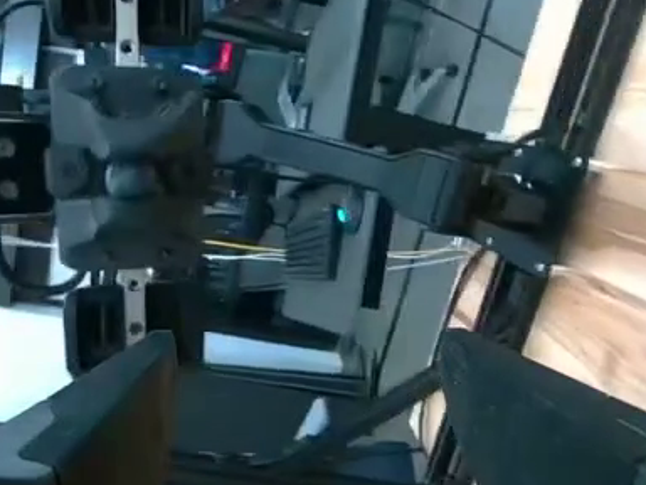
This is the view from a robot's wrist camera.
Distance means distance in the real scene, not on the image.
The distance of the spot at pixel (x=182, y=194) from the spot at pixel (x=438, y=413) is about 598 millimeters.
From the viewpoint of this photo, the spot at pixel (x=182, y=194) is 214 millimeters away.
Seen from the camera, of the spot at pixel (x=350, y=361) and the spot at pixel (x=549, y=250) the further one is the spot at pixel (x=350, y=361).
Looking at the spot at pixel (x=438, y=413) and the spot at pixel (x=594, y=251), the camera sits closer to the spot at pixel (x=594, y=251).
